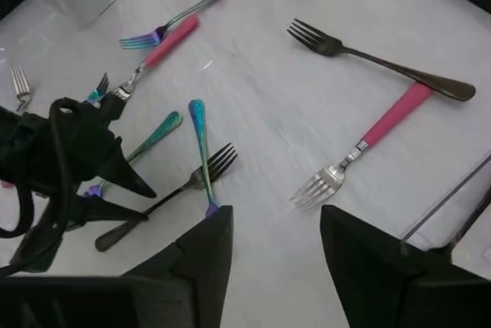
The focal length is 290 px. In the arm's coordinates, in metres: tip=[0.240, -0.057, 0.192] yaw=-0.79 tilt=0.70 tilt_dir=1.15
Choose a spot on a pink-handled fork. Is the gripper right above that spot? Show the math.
Pink-handled fork: pixel (322, 186)
Going straight down, the gripper lands at: (316, 238)
Gap right in the image ≈ 0.010 m
Gap up in the image ≈ 0.052 m
Image right, in the arm's axes = (cos(yaw), sin(yaw)) = (cos(-0.79), sin(-0.79)) = (0.704, -0.710)
Image up, in the arm's axes = (-sin(yaw), cos(yaw)) = (0.710, 0.704)
Move = gap right · image right + gap up · image up = 0.010 · (0.704, -0.710) + 0.052 · (0.710, 0.704) = (0.044, 0.030) m
Goal = tip + move = (0.240, -0.057) + (0.044, 0.030) = (0.284, -0.027) m
Distance to move = √(0.044² + 0.030²) = 0.053 m
Lined up (within 0.02 m)? 0.053 ≥ 0.02, so no
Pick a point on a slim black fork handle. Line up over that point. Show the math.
Slim black fork handle: pixel (457, 90)
Going straight down, the gripper lands at: (316, 238)
Gap right in the image ≈ 0.146 m
Gap up in the image ≈ 0.137 m
Image right, in the arm's axes = (cos(yaw), sin(yaw)) = (cos(-0.79), sin(-0.79)) = (0.704, -0.710)
Image up, in the arm's axes = (-sin(yaw), cos(yaw)) = (0.710, 0.704)
Move = gap right · image right + gap up · image up = 0.146 · (0.704, -0.710) + 0.137 · (0.710, 0.704) = (0.200, -0.007) m
Goal = tip + move = (0.240, -0.057) + (0.200, -0.007) = (0.440, -0.064) m
Distance to move = √(0.200² + (-0.007)²) = 0.200 m
Lined up before the move (within 0.02 m)? 0.200 ≥ 0.02, so no
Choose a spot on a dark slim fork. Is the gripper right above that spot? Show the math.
Dark slim fork: pixel (324, 45)
Going straight down, the gripper lands at: (316, 238)
Gap right in the image ≈ 0.024 m
Gap up in the image ≈ 0.220 m
Image right, in the arm's axes = (cos(yaw), sin(yaw)) = (cos(-0.79), sin(-0.79)) = (0.704, -0.710)
Image up, in the arm's axes = (-sin(yaw), cos(yaw)) = (0.710, 0.704)
Move = gap right · image right + gap up · image up = 0.024 · (0.704, -0.710) + 0.220 · (0.710, 0.704) = (0.173, 0.138) m
Goal = tip + move = (0.240, -0.057) + (0.173, 0.138) = (0.413, 0.081) m
Distance to move = √(0.173² + 0.138²) = 0.221 m
Lined up (within 0.02 m)? 0.221 ≥ 0.02, so no
